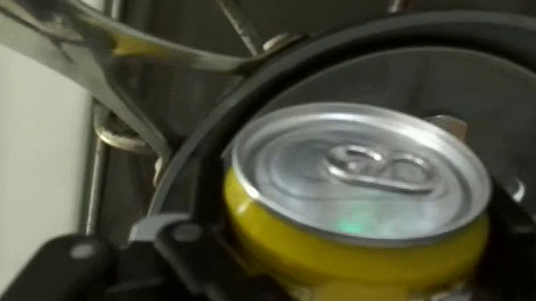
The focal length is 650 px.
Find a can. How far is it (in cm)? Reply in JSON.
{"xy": [353, 250], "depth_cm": 12.0}
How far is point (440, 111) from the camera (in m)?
0.237
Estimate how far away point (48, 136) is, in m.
0.294
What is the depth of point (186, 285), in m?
0.105
